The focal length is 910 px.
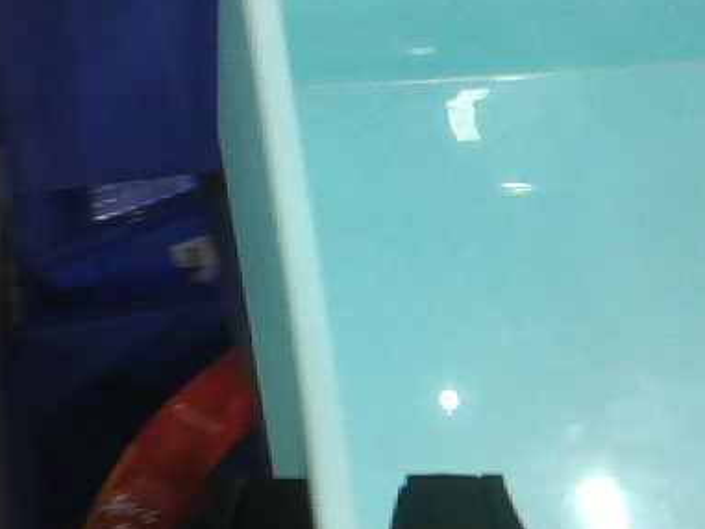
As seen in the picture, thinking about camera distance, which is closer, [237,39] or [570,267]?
[237,39]

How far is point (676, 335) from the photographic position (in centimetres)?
23.2

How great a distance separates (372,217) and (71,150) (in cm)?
23.2

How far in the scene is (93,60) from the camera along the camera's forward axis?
1.249 feet

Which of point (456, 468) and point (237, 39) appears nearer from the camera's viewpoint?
point (237, 39)

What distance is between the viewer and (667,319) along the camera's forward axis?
23.2cm

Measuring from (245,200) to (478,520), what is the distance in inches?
3.82

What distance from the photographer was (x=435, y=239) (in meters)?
0.232

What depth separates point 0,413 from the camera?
412mm

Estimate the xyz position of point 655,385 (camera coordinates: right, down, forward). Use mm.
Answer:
(75, 30, 227)

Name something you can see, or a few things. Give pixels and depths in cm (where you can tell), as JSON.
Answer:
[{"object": "red packet", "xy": [158, 492]}, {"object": "blue bin", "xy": [609, 333], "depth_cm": 22.9}]

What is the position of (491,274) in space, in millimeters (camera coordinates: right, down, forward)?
(35, 3, 230)

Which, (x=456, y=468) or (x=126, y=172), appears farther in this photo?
(x=126, y=172)

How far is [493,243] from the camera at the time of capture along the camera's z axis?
23.3 centimetres

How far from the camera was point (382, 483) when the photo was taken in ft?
0.711

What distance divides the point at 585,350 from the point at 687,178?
0.190ft

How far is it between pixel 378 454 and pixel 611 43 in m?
0.125

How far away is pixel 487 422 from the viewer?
22.0 centimetres
